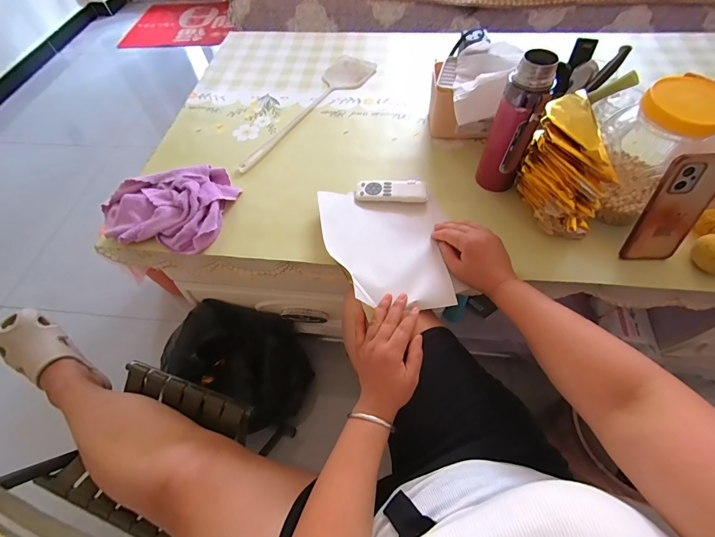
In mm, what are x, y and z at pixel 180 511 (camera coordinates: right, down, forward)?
(-243, 333, 472)

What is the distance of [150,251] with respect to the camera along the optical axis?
60.9 cm

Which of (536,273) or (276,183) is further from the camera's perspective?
(276,183)

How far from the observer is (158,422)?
574 mm

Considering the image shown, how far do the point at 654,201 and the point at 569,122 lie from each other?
0.522ft

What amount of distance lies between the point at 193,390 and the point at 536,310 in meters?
0.629

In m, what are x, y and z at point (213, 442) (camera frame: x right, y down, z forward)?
(-0.232, 0.280, 0.554)

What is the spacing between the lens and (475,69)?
0.635m

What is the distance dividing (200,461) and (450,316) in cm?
60.5

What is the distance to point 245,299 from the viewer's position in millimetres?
791

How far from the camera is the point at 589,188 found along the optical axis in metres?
0.473

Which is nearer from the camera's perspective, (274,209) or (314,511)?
(314,511)

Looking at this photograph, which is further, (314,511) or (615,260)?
(615,260)

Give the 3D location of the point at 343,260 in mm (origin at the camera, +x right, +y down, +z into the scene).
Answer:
(-22, -12, 533)

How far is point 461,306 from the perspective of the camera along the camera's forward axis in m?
0.858

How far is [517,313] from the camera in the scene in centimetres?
45.2

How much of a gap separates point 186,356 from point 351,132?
622mm

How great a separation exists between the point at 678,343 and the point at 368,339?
745 mm

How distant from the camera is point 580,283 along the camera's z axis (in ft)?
1.773

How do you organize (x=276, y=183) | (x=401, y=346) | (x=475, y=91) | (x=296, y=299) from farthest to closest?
(x=296, y=299) > (x=276, y=183) > (x=475, y=91) > (x=401, y=346)

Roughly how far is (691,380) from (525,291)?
0.676 m

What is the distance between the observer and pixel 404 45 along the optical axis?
2.982 feet

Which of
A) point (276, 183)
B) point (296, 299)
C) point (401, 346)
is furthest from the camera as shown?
point (296, 299)
